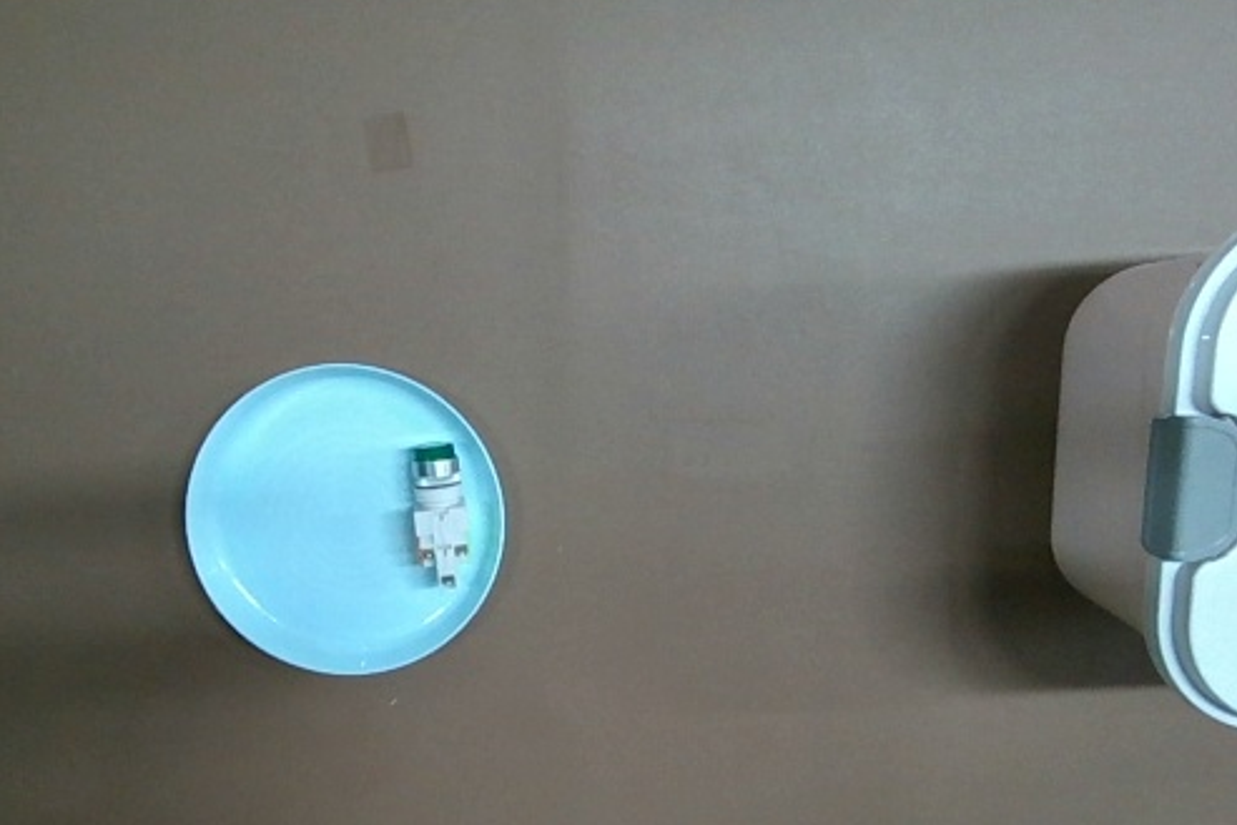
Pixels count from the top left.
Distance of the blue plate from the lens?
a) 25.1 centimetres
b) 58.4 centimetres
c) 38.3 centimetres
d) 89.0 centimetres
b) 58.4 centimetres
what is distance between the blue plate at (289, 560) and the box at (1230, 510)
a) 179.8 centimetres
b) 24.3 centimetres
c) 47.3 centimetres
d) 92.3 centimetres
c) 47.3 centimetres
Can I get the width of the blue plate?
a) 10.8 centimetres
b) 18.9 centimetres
b) 18.9 centimetres
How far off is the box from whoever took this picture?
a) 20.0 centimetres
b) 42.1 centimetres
b) 42.1 centimetres
